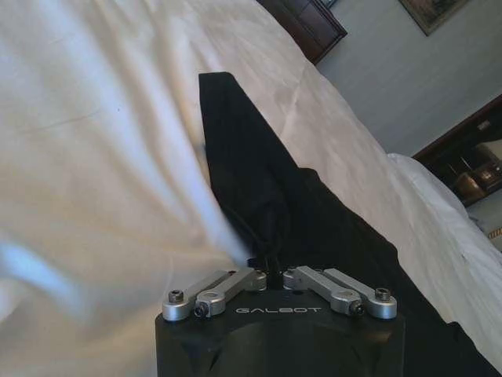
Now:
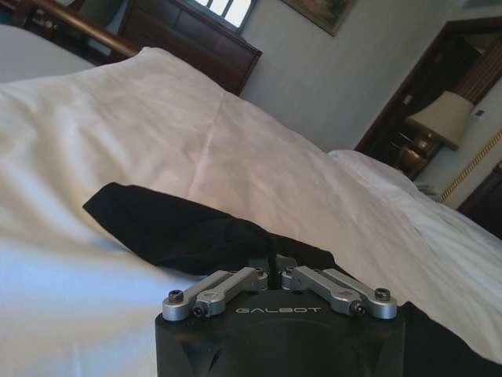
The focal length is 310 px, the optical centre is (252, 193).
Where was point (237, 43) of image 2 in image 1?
[324, 16]
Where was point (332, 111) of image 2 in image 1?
[398, 114]
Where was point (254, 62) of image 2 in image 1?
[336, 41]
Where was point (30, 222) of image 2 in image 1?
[152, 109]
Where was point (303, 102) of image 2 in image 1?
[372, 97]
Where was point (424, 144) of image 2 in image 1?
[488, 176]
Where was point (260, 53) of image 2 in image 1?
[345, 33]
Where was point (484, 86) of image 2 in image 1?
out of view
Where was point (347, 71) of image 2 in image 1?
[429, 77]
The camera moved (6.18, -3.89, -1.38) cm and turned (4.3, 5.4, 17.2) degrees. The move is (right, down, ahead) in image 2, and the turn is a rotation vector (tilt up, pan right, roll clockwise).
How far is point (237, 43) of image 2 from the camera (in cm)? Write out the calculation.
Same point in image 1: (324, 16)
Lens distortion: small
Without the rotation = (324, 16) rotated by (-4.3, -5.4, -17.2) degrees = (243, 39)
Parallax in x = 243 − 237 = 6 px, too small to triangulate
Depth ≈ 269.4 cm
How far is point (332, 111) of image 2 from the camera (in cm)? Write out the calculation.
Same point in image 1: (398, 114)
Lens distortion: small
Without the rotation = (398, 114) rotated by (-4.3, -5.4, -17.2) degrees = (337, 107)
Parallax in x = 337 − 332 = 5 px, too small to triangulate
Depth ≈ 349.1 cm
